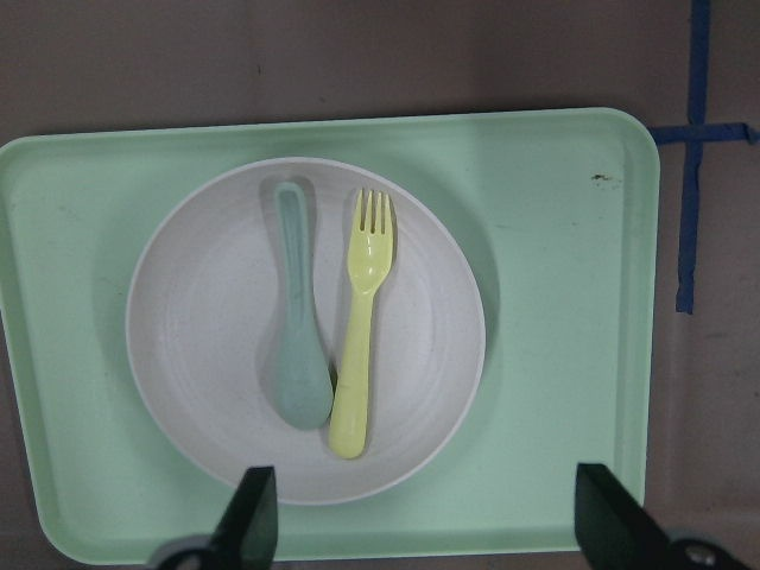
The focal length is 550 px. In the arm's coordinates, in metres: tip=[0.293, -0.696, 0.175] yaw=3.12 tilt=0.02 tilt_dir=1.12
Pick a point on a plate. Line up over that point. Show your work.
Plate: at (204, 305)
Going straight down, the gripper lands at: (407, 349)
Error right in the picture ≈ -0.118 m
Error up in the picture ≈ 0.029 m
Picture right, in the arm's axes = (cos(yaw), sin(yaw)) = (cos(3.12), sin(3.12)) = (-1.000, 0.022)
Picture up, in the arm's axes = (-sin(yaw), cos(yaw)) = (-0.022, -1.000)
Move = error right * picture right + error up * picture up = -0.118 * (-1.000, 0.022) + 0.029 * (-0.022, -1.000) = (0.117, -0.032) m
Goal = tip + move = (0.293, -0.696) + (0.117, -0.032) = (0.410, -0.728) m
Length of the move = sqrt(0.117^2 + (-0.032)^2) = 0.121 m
Lined up to begin with (within 0.02 m)? 0.121 >= 0.02, so no
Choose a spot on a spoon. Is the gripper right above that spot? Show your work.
Spoon: at (304, 386)
Going straight down, the gripper lands at: (407, 349)
Error right in the picture ≈ -0.062 m
Error up in the picture ≈ -0.020 m
Picture right, in the arm's axes = (cos(yaw), sin(yaw)) = (cos(3.12), sin(3.12)) = (-1.000, 0.022)
Picture up, in the arm's axes = (-sin(yaw), cos(yaw)) = (-0.022, -1.000)
Move = error right * picture right + error up * picture up = -0.062 * (-1.000, 0.022) + (-0.020) * (-0.022, -1.000) = (0.062, 0.019) m
Goal = tip + move = (0.293, -0.696) + (0.062, 0.019) = (0.355, -0.677) m
Length of the move = sqrt(0.062^2 + 0.019^2) = 0.065 m
Lined up (within 0.02 m)? 0.065 >= 0.02, so no
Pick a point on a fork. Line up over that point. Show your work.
Fork: at (371, 244)
Going straight down, the gripper lands at: (407, 349)
Error right in the picture ≈ -0.019 m
Error up in the picture ≈ 0.064 m
Picture right, in the arm's axes = (cos(yaw), sin(yaw)) = (cos(3.12), sin(3.12)) = (-1.000, 0.022)
Picture up, in the arm's axes = (-sin(yaw), cos(yaw)) = (-0.022, -1.000)
Move = error right * picture right + error up * picture up = -0.019 * (-1.000, 0.022) + 0.064 * (-0.022, -1.000) = (0.018, -0.064) m
Goal = tip + move = (0.293, -0.696) + (0.018, -0.064) = (0.311, -0.760) m
Length of the move = sqrt(0.018^2 + (-0.064)^2) = 0.066 m
Lined up to begin with (within 0.02 m)? 0.066 >= 0.02, so no
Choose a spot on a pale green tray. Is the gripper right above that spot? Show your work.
Pale green tray: at (544, 195)
Going straight down, the gripper lands at: (407, 349)
Error right in the picture ≈ 0.079 m
Error up in the picture ≈ 0.088 m
Picture right, in the arm's axes = (cos(yaw), sin(yaw)) = (cos(3.12), sin(3.12)) = (-1.000, 0.022)
Picture up, in the arm's axes = (-sin(yaw), cos(yaw)) = (-0.022, -1.000)
Move = error right * picture right + error up * picture up = 0.079 * (-1.000, 0.022) + 0.088 * (-0.022, -1.000) = (-0.081, -0.086) m
Goal = tip + move = (0.293, -0.696) + (-0.081, -0.086) = (0.212, -0.782) m
Length of the move = sqrt((-0.081)^2 + (-0.086)^2) = 0.118 m
Lined up (within 0.02 m)? 0.118 >= 0.02, so no
